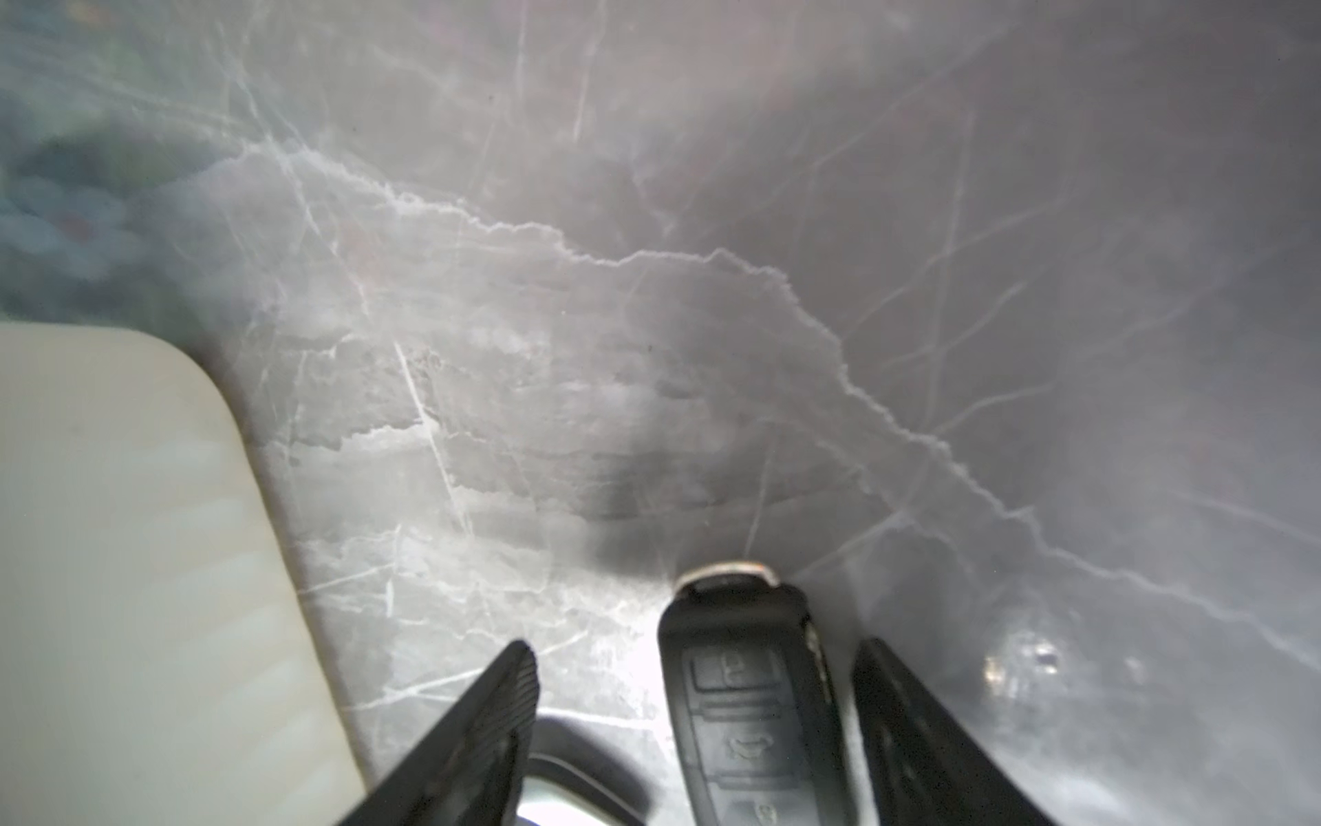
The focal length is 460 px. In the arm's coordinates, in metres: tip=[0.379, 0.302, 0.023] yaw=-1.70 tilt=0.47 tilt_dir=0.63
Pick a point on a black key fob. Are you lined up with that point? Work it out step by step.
Black key fob: at (754, 715)
Spot straight below the gripper: (678, 667)
Gap right in the picture ≈ 0.016 m
Gap up in the picture ≈ 0.000 m
Picture right, in the arm's axes = (cos(yaw), sin(yaw)) = (cos(-1.70), sin(-1.70)) = (-0.129, -0.992)
Picture up, in the arm's axes = (-sin(yaw), cos(yaw)) = (0.992, -0.129)
Move = gap right × picture right + gap up × picture up = 0.016 × (-0.129, -0.992) + 0.000 × (0.992, -0.129) = (-0.002, -0.016) m
Target = tip + move = (0.379, 0.302) + (-0.002, -0.016) = (0.377, 0.286) m
Distance to move = √((-0.002)² + (-0.016)²) = 0.016 m
Lined up (within 0.02 m)? 0.016 < 0.02, so yes
